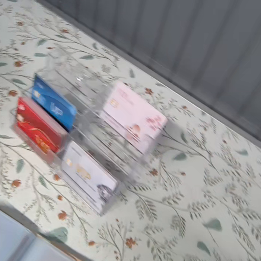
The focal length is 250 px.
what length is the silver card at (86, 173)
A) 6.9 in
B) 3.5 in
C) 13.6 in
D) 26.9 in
B

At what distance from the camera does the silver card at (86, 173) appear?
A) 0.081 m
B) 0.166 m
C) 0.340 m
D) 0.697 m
C

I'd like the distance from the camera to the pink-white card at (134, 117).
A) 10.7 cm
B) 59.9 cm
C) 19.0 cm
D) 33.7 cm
D

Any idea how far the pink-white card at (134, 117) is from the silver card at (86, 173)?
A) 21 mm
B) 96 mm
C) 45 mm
B

